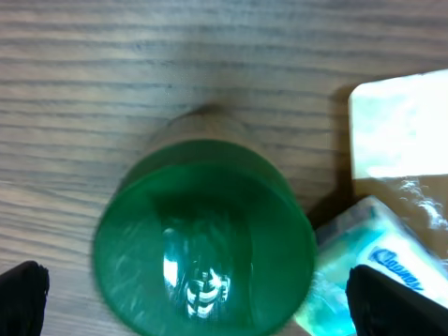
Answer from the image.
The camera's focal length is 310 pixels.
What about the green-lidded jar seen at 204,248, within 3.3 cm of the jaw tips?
Yes.
